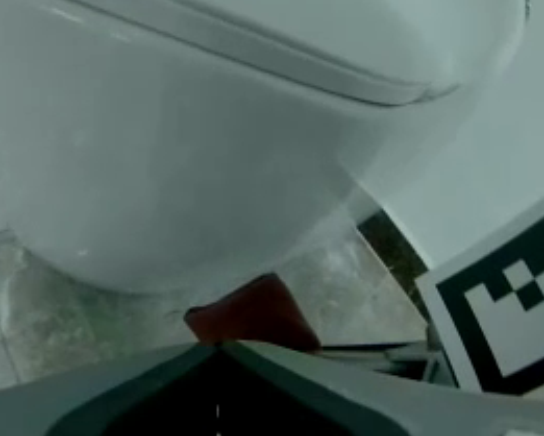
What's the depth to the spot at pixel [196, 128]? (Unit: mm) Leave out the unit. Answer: 147
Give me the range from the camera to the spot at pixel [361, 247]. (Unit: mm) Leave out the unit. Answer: 826
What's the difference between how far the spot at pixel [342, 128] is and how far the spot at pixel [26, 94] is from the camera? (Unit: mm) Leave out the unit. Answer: 63
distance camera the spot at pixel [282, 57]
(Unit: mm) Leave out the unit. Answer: 129
